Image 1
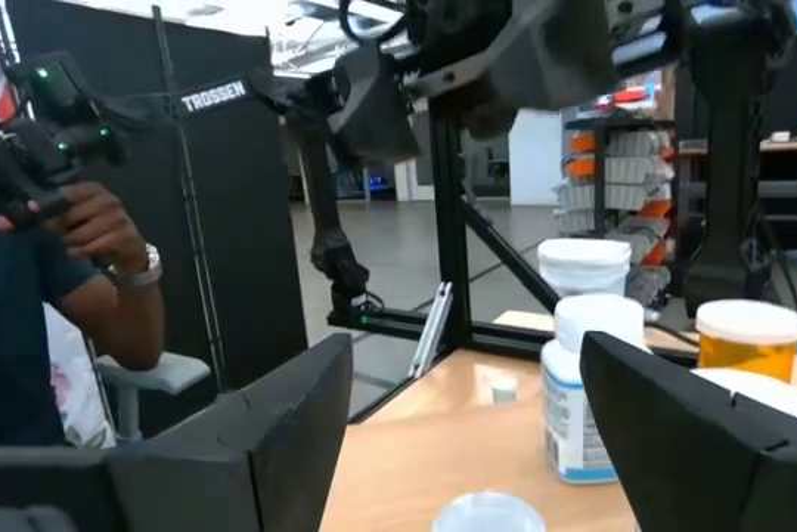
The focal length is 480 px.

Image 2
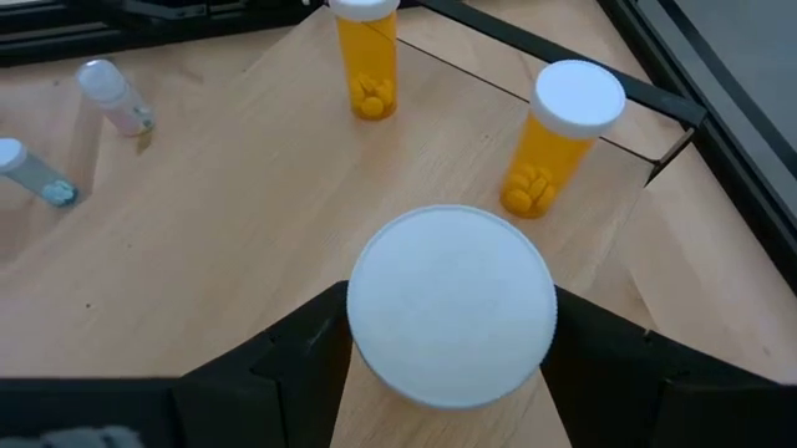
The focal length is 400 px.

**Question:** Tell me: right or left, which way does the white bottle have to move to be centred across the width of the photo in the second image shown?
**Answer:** right

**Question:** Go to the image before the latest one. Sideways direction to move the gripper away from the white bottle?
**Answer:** left

